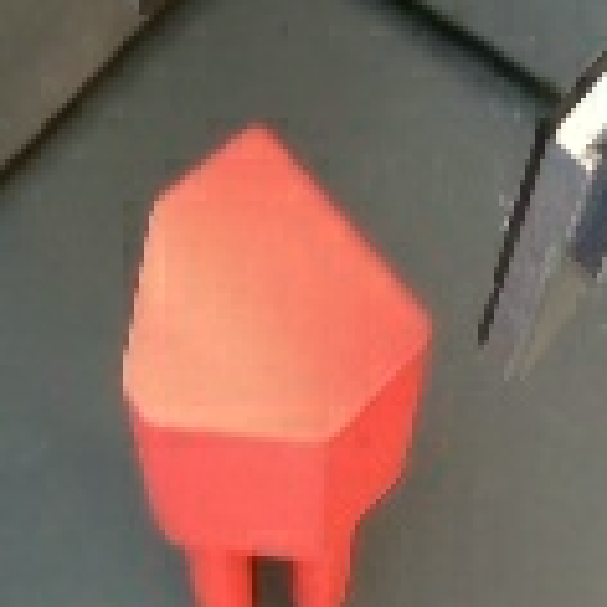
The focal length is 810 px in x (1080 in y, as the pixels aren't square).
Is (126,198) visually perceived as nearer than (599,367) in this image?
No

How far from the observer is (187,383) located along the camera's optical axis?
0.469 ft

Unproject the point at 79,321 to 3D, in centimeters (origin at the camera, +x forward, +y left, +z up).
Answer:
(26.8, 7.5, -0.4)

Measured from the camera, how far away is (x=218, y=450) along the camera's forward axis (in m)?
0.144

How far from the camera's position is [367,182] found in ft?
0.977

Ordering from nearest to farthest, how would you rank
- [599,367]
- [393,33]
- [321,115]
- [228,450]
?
[228,450]
[599,367]
[321,115]
[393,33]

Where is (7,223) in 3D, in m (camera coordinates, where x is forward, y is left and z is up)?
(0.286, 0.107, 0.022)

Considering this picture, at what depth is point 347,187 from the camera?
29.7 cm

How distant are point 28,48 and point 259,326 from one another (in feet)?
0.617

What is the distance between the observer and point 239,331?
0.148 m

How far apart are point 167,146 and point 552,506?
16.6 cm

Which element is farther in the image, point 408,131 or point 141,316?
point 408,131

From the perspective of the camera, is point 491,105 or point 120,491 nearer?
point 120,491

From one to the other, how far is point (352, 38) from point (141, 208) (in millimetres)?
106

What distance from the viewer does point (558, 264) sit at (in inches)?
5.01

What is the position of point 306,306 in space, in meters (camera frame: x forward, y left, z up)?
(0.150, 0.000, 0.000)

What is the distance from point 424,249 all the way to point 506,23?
0.273ft

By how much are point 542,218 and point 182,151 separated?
198mm

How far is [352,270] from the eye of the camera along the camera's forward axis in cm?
15.4

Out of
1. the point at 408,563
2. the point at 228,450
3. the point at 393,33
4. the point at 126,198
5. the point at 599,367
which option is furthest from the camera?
the point at 393,33

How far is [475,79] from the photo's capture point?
0.323 metres

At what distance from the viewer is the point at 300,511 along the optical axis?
158 mm

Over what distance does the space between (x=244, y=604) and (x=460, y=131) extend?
0.538ft
